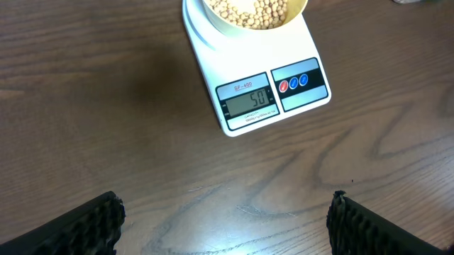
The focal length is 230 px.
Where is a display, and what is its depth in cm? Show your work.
Pixel: (250, 101)
Edges: (227, 108), (266, 95)
Span in pixels = √((266 − 227)² + (108 − 95)²) = 41 px
Physical span ≈ 5.1 cm
Distance = focal length × physical span / span in pixels = 230 × 5.1 / 41 = 28.6 cm
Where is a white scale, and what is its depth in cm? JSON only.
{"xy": [262, 67], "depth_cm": 28.2}
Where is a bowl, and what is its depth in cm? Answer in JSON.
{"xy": [232, 30], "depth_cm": 23.5}
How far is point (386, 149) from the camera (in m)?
0.318
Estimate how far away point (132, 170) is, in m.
0.262
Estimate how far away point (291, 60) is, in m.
0.290
